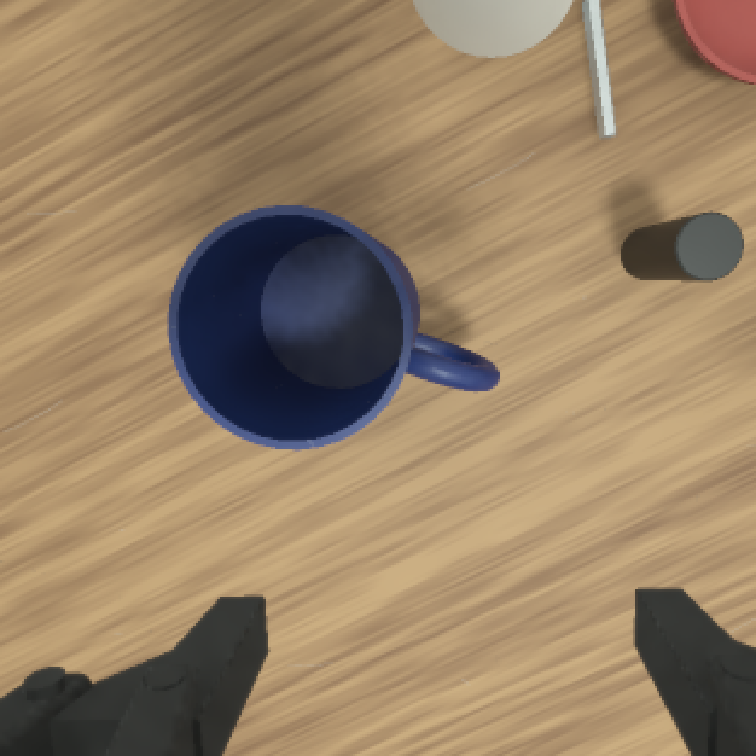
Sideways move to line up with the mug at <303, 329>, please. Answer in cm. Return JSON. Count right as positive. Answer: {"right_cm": -6.8}
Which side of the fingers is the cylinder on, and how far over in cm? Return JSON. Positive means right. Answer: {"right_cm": 8.9}
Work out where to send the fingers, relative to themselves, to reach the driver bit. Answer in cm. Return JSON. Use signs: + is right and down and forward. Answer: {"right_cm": 7.1, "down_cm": -14.6, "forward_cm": 21.2}
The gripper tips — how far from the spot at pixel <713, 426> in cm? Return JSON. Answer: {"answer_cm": 25.7}
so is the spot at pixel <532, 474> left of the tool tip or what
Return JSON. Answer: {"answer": false}
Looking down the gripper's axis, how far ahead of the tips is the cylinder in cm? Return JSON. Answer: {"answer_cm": 14.6}
